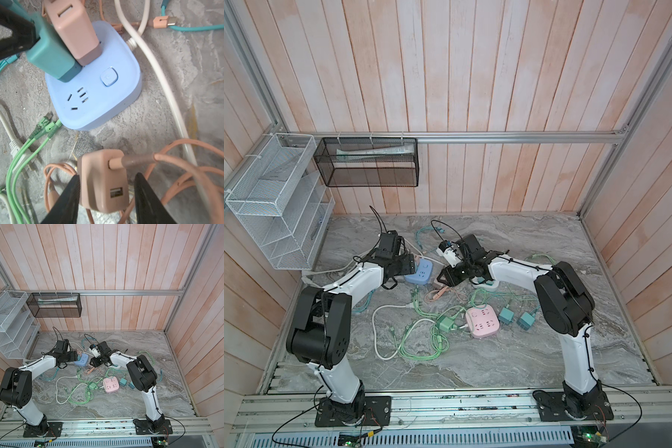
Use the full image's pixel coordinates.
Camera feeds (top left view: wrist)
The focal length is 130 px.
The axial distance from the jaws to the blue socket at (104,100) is 5 centimetres.
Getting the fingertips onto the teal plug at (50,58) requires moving 4 centimetres to the left, 8 centimetres up and 5 centimetres forward.
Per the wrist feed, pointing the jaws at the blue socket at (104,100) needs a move up.
